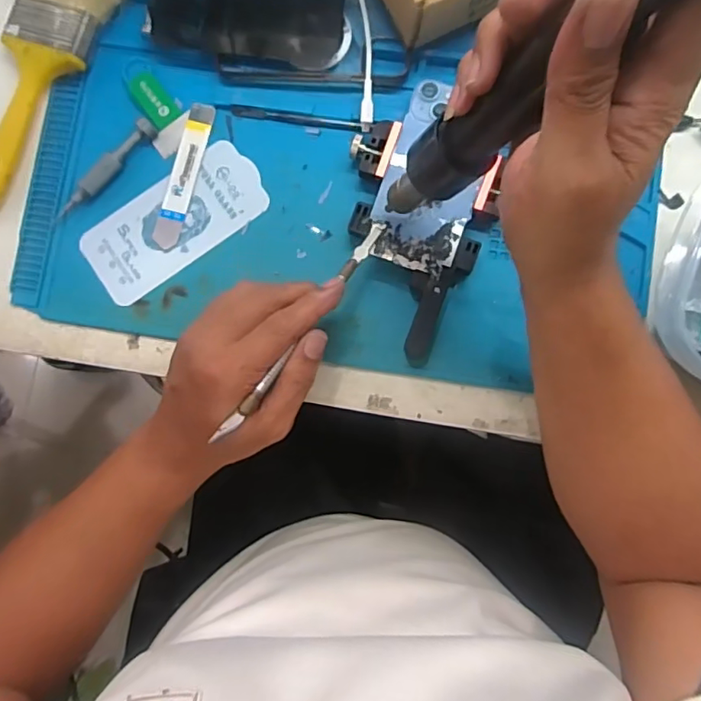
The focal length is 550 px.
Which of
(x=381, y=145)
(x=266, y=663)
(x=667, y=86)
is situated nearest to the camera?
(x=667, y=86)

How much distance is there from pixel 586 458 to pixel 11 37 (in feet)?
1.717

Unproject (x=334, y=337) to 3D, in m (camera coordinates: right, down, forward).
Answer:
(-0.012, -0.010, 0.409)

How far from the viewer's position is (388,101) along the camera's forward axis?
0.411 metres

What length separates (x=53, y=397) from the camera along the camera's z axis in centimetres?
121.7

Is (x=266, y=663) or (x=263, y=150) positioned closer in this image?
(x=266, y=663)

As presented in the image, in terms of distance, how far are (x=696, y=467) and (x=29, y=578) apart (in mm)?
421

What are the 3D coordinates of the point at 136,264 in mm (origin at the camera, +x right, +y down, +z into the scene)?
(-168, -67, 427)

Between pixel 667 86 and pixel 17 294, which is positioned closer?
pixel 667 86

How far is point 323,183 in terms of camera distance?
0.424 meters

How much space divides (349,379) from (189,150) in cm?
22.0

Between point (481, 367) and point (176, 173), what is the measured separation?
0.281 metres

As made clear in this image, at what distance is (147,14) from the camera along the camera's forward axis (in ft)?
1.394

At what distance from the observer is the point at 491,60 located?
240 mm

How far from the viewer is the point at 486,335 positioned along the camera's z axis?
0.406 m

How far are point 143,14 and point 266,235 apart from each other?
0.203 m

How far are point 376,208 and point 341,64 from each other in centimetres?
12.2

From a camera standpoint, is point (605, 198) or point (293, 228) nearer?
point (605, 198)

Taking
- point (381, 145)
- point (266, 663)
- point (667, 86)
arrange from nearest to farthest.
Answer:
point (667, 86) < point (266, 663) < point (381, 145)

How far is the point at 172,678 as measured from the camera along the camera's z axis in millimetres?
276

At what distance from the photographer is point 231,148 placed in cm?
42.9

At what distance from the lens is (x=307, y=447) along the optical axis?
0.560 metres

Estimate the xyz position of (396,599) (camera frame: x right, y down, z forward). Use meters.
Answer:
(0.030, 0.159, 0.353)
